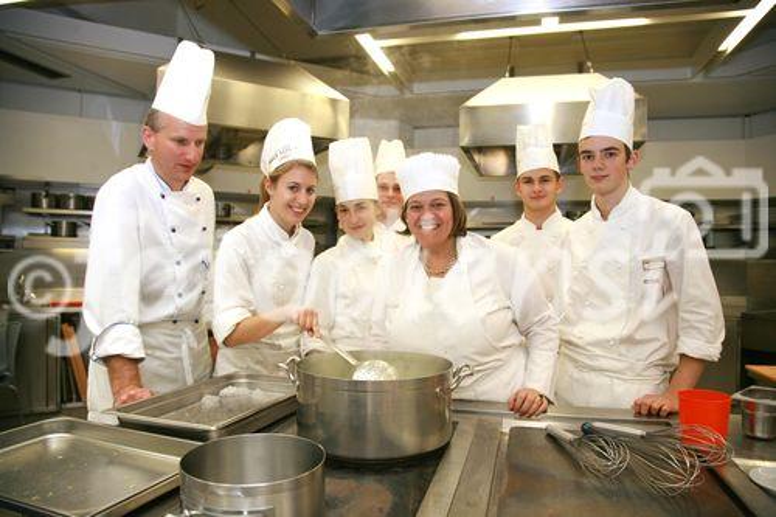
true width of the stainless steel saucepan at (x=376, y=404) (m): 0.32
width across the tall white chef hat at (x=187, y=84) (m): 0.16
